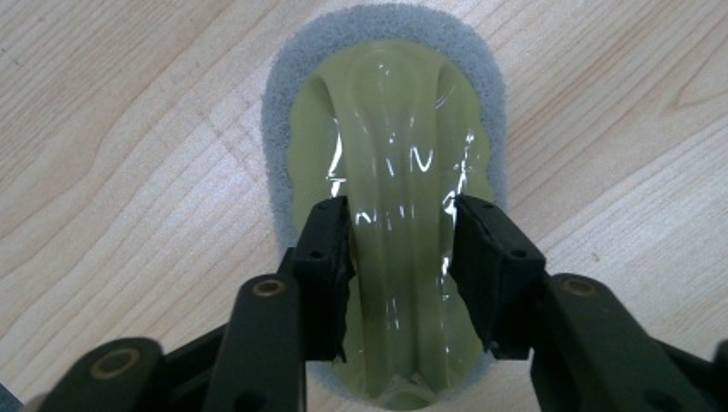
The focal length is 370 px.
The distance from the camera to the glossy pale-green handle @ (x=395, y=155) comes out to 3.6 in.
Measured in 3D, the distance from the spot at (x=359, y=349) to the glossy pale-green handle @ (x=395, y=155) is 2.2 in.
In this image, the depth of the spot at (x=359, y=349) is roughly 4.1 in.
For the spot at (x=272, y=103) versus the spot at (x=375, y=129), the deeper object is the spot at (x=272, y=103).
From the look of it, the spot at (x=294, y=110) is 4.3 in from the camera.
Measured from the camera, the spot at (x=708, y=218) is 5.6 in away.
